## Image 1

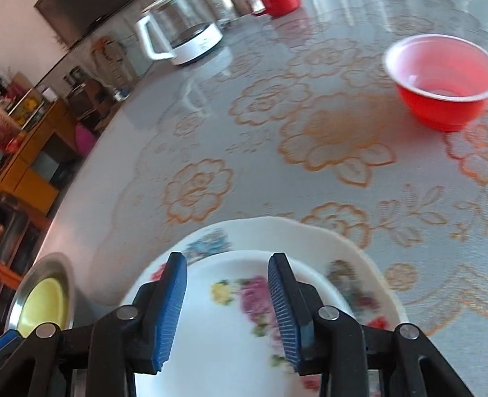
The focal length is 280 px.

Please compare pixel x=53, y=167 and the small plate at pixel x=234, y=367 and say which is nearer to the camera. The closer one is the small plate at pixel x=234, y=367.
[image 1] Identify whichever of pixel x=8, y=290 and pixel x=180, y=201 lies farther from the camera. Pixel x=8, y=290 sits farther back.
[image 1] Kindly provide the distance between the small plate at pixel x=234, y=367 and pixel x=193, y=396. They're about 0.037 m apart.
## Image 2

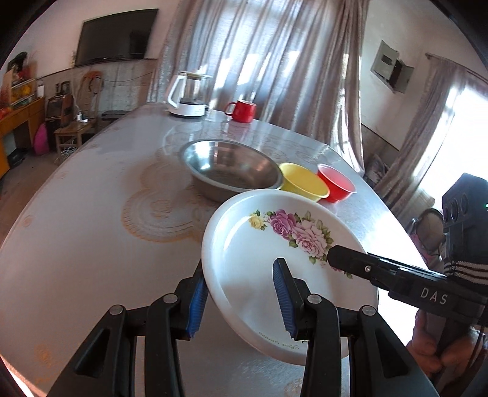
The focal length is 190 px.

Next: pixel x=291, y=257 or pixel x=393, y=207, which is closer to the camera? Pixel x=291, y=257 sits closer.
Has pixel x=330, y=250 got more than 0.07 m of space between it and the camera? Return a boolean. True
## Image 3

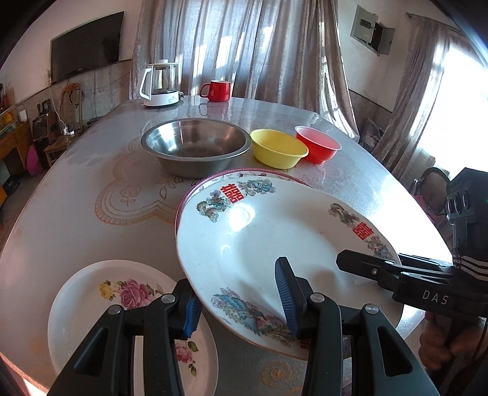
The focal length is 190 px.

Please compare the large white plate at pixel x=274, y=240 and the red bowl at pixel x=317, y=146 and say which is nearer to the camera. The large white plate is closest.
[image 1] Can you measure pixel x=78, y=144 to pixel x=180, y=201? approx 2.678 m
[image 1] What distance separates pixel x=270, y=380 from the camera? Pixel x=270, y=380 sits about 0.140 m away.
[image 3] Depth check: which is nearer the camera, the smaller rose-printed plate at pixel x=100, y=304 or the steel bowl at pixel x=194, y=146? The smaller rose-printed plate.
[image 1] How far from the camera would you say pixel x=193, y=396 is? Around 0.148 m.
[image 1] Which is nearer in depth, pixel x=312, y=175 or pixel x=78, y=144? pixel x=312, y=175
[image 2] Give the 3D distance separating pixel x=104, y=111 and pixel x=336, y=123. ~2.446 m
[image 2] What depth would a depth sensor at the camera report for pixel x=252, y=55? About 1.259 m from the camera.
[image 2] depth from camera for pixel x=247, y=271 The depth is 0.127 m.
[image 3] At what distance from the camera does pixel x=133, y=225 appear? Looks like 0.193 m.
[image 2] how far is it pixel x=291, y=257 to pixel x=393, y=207 Somewhere around 2.444 m.
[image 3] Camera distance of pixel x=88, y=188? Pixel x=88, y=188 sits about 0.219 m away.
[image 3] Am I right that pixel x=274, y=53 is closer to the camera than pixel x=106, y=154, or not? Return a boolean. False
